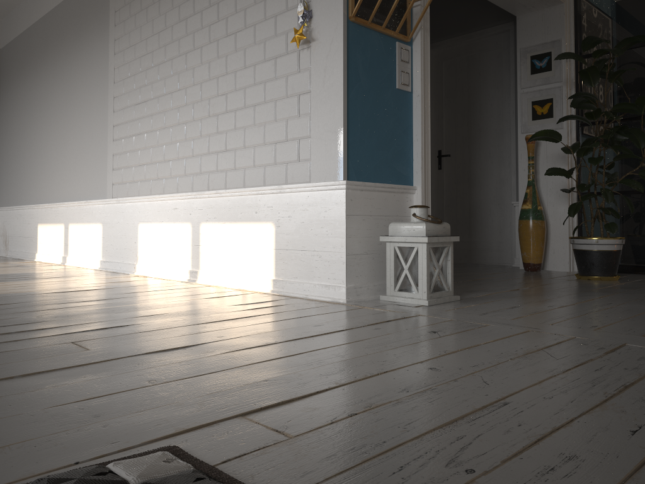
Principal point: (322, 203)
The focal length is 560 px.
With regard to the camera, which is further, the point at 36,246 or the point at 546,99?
the point at 36,246

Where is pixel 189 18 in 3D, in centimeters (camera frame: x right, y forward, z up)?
(-90, 379, 126)

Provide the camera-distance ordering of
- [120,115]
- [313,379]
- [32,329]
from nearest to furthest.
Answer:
[313,379] < [32,329] < [120,115]

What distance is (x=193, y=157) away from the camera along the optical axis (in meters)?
3.71

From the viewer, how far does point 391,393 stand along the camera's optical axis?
125 centimetres

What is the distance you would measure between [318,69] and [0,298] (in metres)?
2.02

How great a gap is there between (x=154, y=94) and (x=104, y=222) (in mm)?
1292

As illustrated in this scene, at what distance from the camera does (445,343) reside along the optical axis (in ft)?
5.80

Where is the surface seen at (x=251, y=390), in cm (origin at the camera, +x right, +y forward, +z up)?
(-16, 127, -42)

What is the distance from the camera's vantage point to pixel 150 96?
416 cm

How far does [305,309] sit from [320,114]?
998 mm

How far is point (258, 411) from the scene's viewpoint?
114cm

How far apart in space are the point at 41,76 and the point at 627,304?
5863 millimetres

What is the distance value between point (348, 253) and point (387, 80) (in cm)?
97

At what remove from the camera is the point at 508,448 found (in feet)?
3.10

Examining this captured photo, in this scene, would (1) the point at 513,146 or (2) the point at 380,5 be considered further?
(1) the point at 513,146

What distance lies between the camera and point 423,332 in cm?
196

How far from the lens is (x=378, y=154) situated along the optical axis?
2.93m

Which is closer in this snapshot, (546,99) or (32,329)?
(32,329)

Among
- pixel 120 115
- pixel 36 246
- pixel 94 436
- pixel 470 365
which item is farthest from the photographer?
pixel 36 246

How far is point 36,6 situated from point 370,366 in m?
6.28

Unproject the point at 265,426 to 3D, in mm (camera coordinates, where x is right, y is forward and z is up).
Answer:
(-108, 1052, -421)

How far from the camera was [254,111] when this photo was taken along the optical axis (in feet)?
10.7
